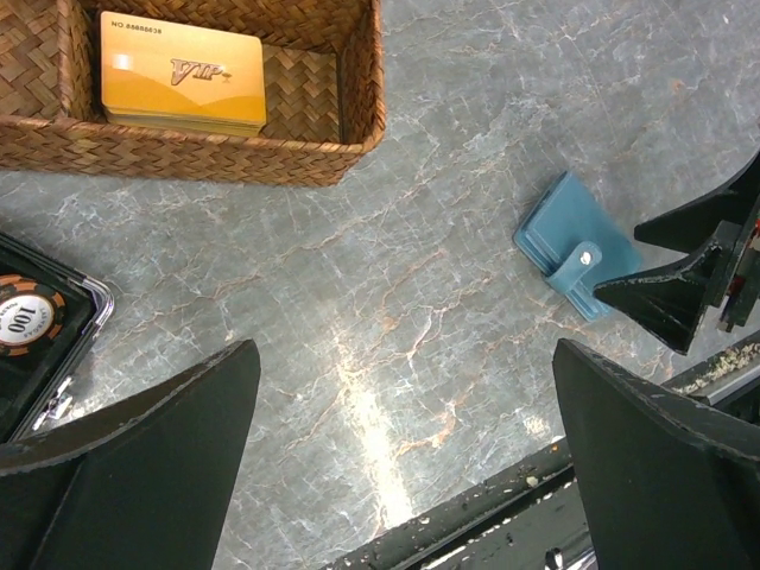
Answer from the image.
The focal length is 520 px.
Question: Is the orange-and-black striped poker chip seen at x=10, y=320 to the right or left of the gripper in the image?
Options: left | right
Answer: left

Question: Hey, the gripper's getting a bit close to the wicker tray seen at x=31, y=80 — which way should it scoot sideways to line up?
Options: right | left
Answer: left

